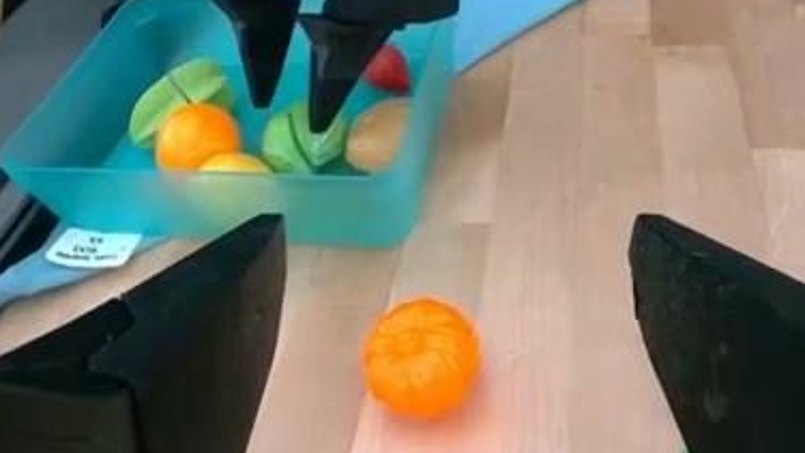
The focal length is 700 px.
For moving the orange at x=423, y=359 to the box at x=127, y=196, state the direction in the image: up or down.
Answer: up
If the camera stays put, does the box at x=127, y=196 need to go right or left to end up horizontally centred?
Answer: right
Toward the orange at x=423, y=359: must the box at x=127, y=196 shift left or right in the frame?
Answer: right
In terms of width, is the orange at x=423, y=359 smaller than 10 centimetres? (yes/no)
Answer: Yes
